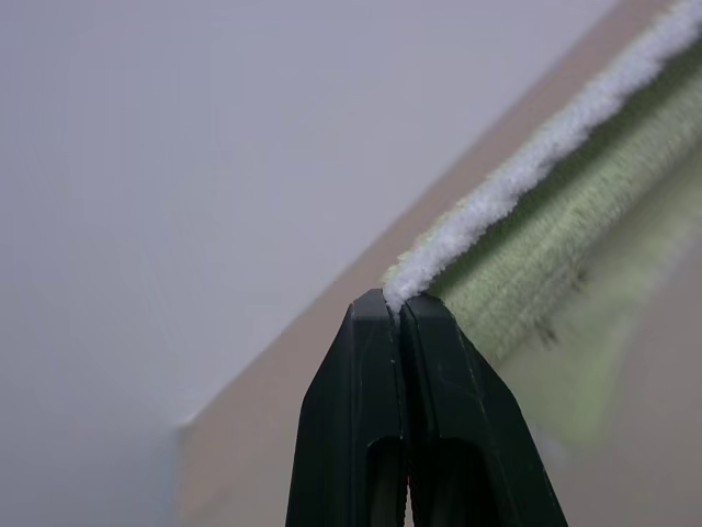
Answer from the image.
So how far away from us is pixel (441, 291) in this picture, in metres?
0.092 metres.
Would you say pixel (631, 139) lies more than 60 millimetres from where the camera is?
Yes.
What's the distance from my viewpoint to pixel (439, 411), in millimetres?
62 millimetres.
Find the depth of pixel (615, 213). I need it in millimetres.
97 millimetres.
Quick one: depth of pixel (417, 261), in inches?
3.5 inches.
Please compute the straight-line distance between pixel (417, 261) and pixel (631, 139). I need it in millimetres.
57 millimetres.
